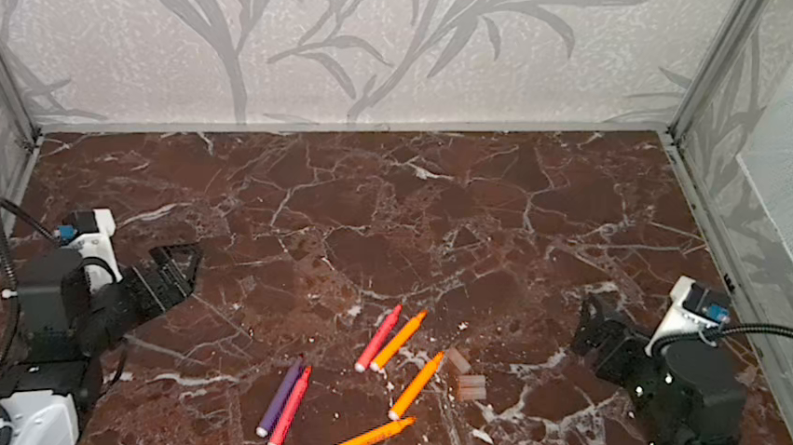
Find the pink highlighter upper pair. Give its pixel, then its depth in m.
(396, 312), 0.999 m
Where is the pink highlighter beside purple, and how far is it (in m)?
(301, 391), 0.916 m
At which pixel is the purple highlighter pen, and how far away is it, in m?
(290, 376), 0.934 m
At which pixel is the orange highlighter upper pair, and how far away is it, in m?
(378, 363), 0.941 m
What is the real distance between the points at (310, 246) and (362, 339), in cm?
17.9
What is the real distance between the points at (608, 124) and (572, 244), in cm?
32.4
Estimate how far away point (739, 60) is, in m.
1.119
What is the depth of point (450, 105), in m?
1.257
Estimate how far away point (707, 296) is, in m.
0.683
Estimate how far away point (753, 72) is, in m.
1.096
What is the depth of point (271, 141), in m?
1.226
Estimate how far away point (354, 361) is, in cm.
94.8
